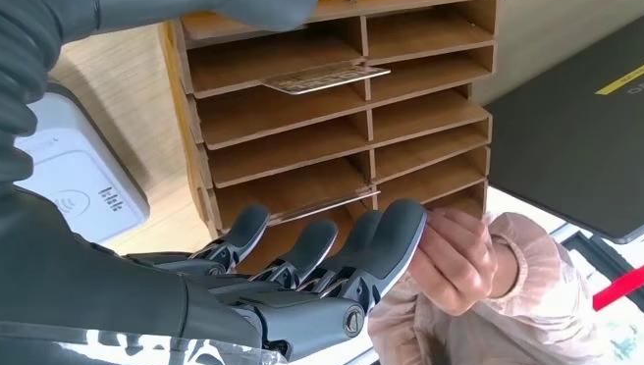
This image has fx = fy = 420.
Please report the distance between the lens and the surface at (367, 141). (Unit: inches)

9.9 inches

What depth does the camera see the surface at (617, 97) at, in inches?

13.5 inches

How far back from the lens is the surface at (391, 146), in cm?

28.3 centimetres

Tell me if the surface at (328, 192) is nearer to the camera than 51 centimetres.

Yes

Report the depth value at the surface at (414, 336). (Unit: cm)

87.2 centimetres

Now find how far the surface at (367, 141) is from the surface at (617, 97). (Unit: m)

0.233 metres

